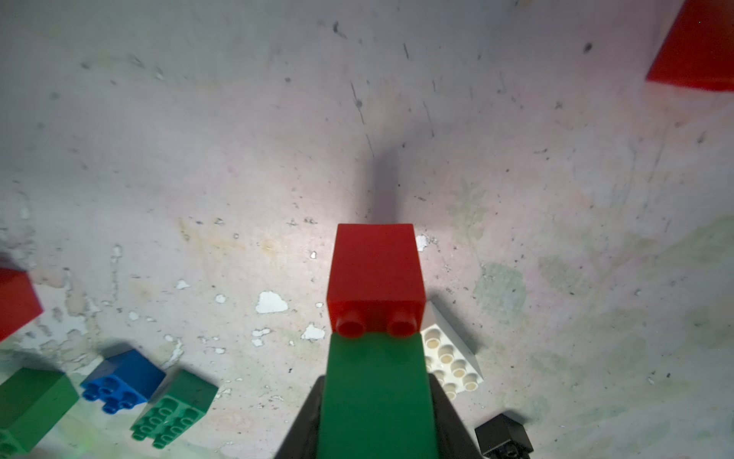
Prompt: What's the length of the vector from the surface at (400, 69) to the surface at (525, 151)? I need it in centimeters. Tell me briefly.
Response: Measured in 3D, the distance from the surface at (400, 69) to the surface at (525, 151) is 6.9 cm.

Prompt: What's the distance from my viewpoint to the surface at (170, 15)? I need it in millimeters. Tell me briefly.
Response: Seen from the camera, the surface at (170, 15) lies at a depth of 102 mm.

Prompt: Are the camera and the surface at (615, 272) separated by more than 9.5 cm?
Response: yes

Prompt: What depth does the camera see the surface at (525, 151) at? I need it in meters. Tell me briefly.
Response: The surface at (525, 151) appears at a camera distance of 0.124 m.

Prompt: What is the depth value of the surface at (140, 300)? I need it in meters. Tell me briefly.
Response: The surface at (140, 300) appears at a camera distance of 0.166 m.

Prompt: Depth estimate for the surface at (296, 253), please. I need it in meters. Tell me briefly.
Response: The surface at (296, 253) appears at a camera distance of 0.150 m.

